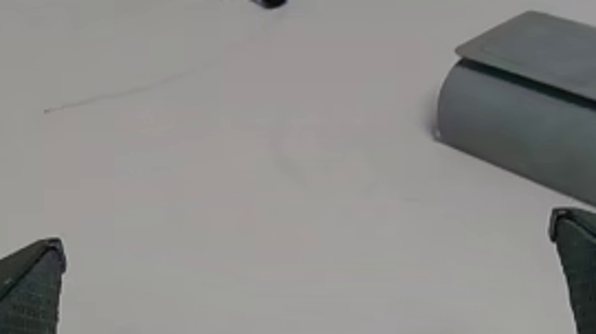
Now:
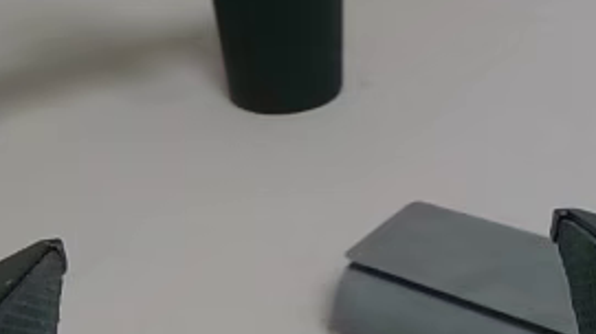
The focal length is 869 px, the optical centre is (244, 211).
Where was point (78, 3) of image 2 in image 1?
out of view
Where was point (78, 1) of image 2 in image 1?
out of view
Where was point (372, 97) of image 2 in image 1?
out of view
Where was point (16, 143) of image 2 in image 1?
out of view
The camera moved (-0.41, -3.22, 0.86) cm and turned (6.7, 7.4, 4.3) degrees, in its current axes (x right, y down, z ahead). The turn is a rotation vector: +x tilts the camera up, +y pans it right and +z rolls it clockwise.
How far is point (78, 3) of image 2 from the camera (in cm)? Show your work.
In image 1: out of view, so can't triangulate
Depth ≈ 57.5 cm
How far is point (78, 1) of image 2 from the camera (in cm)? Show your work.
In image 1: out of view, so can't triangulate
Depth ≈ 58.0 cm
